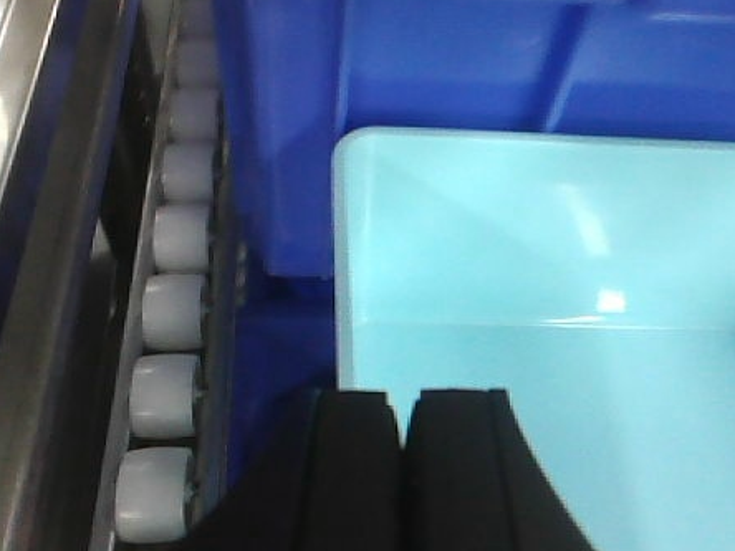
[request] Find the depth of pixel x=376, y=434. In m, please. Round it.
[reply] 0.10 meters.
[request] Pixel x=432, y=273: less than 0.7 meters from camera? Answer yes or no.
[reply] Yes.
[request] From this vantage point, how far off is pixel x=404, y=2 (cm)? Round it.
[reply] 21 centimeters.
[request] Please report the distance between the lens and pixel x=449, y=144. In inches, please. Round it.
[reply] 10 inches.
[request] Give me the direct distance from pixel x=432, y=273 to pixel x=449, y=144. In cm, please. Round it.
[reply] 7 centimeters.
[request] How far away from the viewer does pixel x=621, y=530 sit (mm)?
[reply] 295 millimeters.
